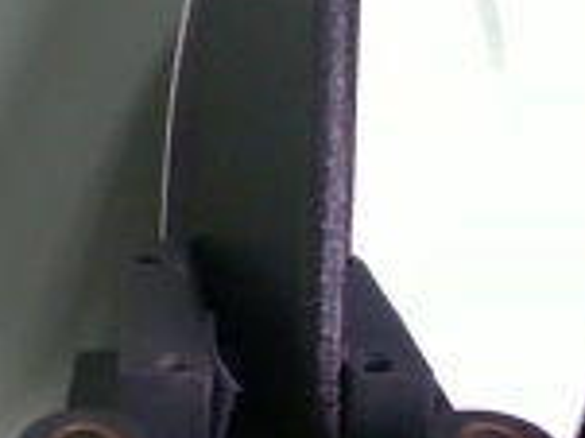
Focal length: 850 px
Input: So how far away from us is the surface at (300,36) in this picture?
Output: approximately 84mm
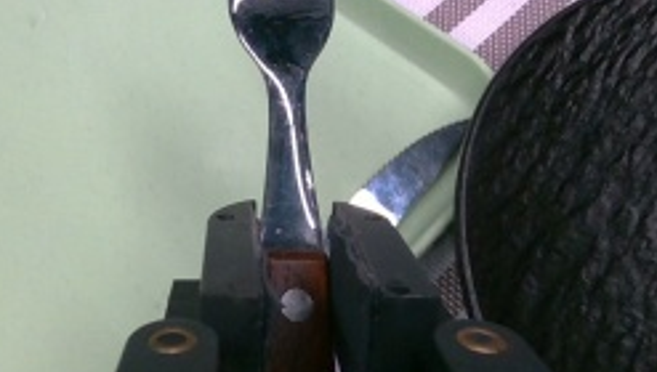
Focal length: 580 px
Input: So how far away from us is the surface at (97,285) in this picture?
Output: approximately 168mm
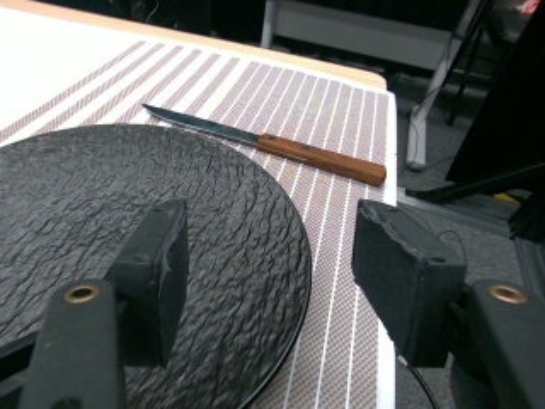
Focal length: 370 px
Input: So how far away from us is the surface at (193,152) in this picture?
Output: approximately 246mm
